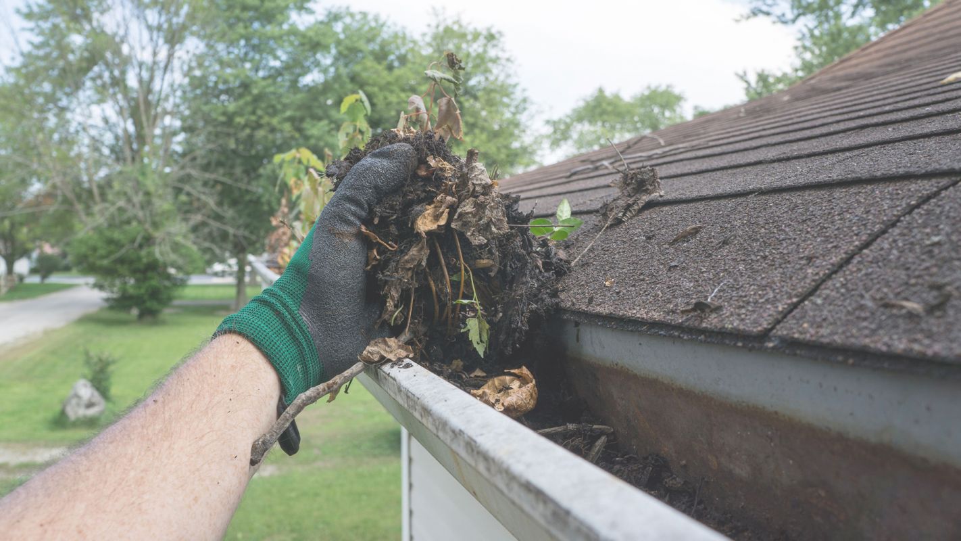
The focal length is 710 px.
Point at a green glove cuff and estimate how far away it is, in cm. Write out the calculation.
Pixel: (282, 328)
Edges: (290, 402), (307, 234)
Size in the image = √((307 - 290)² + (402 - 234)²) = 169 px
Physical size ≈ 9.9 cm
Depth = focal length · physical size / size in the image = 710 · 9.9 / 169 = 41.6 cm
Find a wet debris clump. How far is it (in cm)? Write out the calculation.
Pixel: (455, 260)
Edges: (390, 130), (511, 367)
Size in the image = √((511 - 390)² + (367 - 130)²) = 266 px
Physical size ≈ 15.9 cm
Depth = focal length · physical size / size in the image = 710 · 15.9 / 266 = 42.4 cm
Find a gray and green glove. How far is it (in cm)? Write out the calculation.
Pixel: (324, 285)
Edges: (286, 449), (390, 146)
Size in the image = √((390 - 286)² + (449 - 146)²) = 320 px
Physical size ≈ 19.2 cm
Depth = focal length · physical size / size in the image = 710 · 19.2 / 320 = 42.6 cm
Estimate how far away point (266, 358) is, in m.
0.406
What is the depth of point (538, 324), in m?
0.424
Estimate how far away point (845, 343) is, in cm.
24.6
